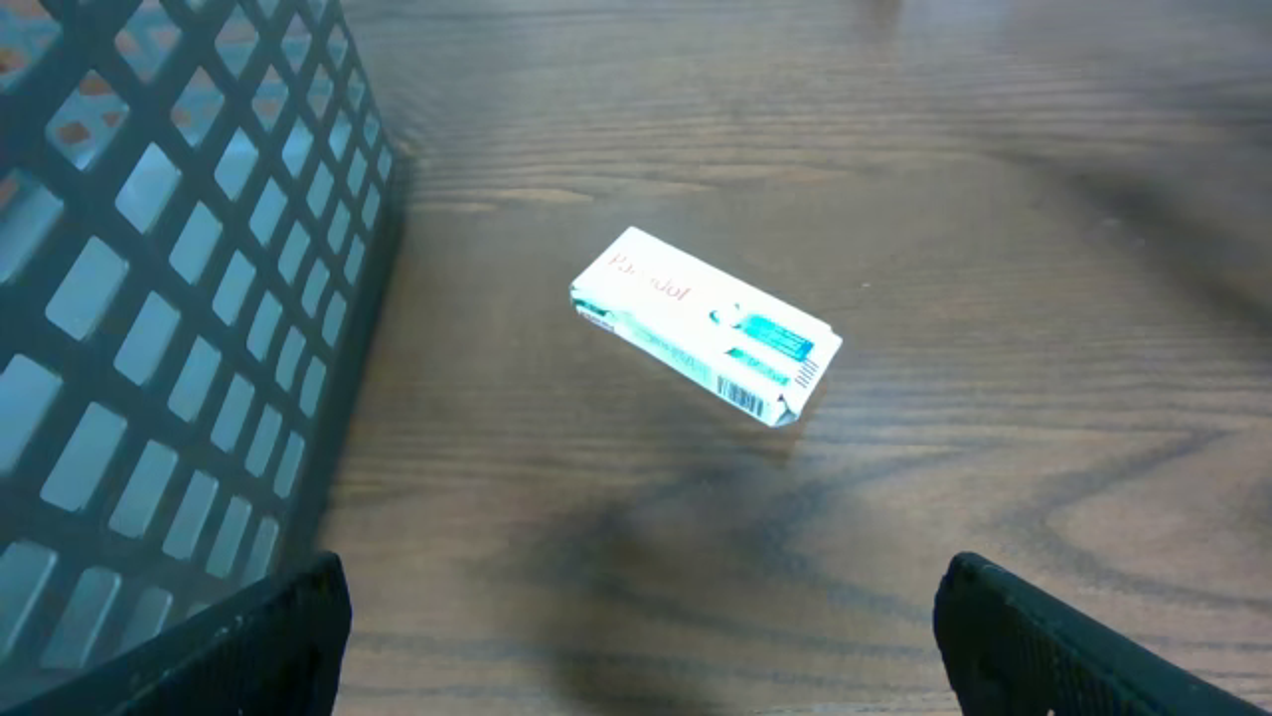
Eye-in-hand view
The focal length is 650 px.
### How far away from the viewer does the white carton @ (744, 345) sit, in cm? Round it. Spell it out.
thirty centimetres

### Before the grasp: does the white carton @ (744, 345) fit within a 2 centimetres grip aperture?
nope

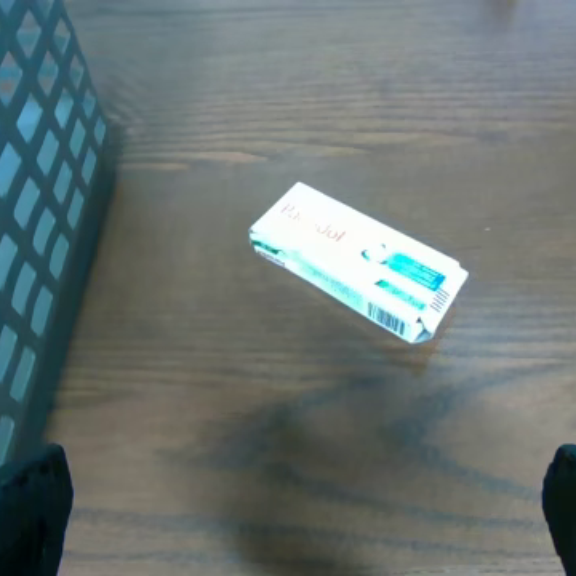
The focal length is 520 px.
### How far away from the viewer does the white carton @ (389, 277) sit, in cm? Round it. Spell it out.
thirty centimetres

